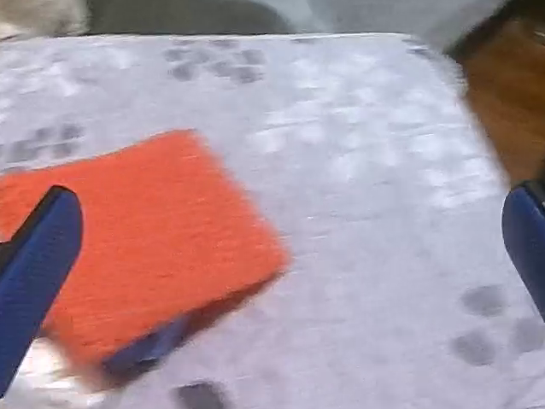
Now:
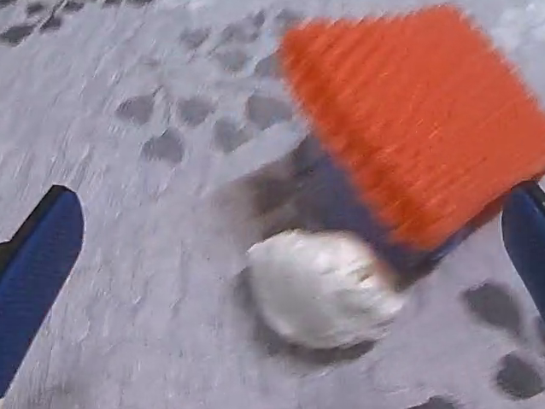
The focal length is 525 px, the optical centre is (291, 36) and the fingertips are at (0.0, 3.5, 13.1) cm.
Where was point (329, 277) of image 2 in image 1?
[28, 377]
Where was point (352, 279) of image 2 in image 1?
[47, 379]
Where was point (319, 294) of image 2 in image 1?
[23, 389]
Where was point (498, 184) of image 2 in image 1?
[206, 300]
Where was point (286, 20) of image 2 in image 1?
[66, 135]
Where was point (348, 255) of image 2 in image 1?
[47, 360]
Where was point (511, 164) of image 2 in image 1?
[223, 282]
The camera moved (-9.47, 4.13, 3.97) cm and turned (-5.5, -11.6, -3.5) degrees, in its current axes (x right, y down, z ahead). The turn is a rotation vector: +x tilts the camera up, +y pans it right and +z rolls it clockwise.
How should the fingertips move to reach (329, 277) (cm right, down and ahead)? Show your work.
In image 1: (28, 377)
Lens distortion: too large to triangulate
Depth by eye ≈ 16.7 cm
Right of the camera ≈ 1.3 cm
Down from the camera ≈ 8.3 cm
Offset = (right, down, depth) − fingertips = (1.3, 8.3, 16.7) − (0.0, 3.5, 13.1) = (1.3, 4.8, 3.6) cm
Would closing now pinch that exact spot? no
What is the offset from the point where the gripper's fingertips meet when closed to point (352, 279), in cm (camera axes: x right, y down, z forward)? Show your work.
In image 1: (47, 379)
Lens distortion: too large to triangulate
Depth by eye ≈ 16.6 cm
Right of the camera ≈ 2.1 cm
Down from the camera ≈ 8.4 cm
Offset = (right, down, depth) − fingertips = (2.1, 8.4, 16.6) − (0.0, 3.5, 13.1) = (2.1, 4.9, 3.5) cm
Would closing now pinch that exact spot? no
